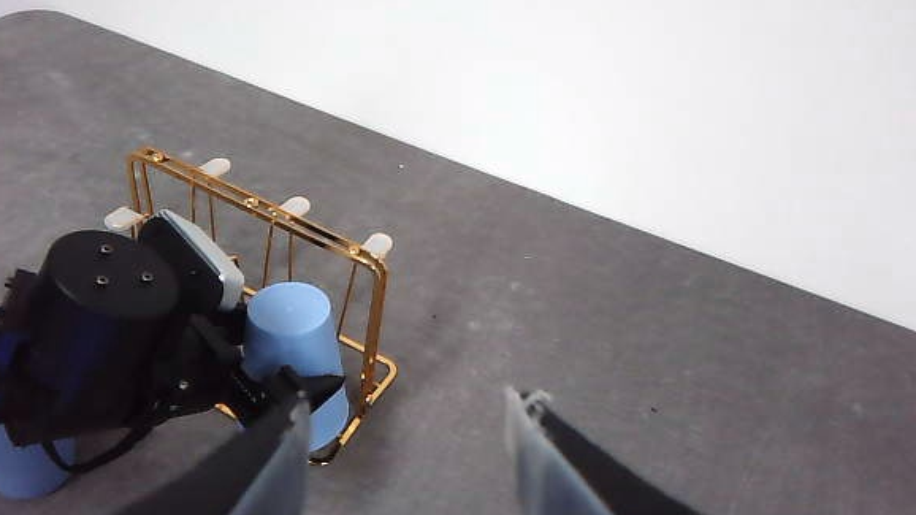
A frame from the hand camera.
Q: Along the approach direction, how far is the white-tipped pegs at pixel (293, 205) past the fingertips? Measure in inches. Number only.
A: 16.4
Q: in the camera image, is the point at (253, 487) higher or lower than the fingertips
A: lower
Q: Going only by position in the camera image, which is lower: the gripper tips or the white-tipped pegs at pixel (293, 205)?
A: the gripper tips
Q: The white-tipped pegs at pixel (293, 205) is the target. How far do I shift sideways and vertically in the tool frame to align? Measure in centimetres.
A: left: 9.9; down: 7.8
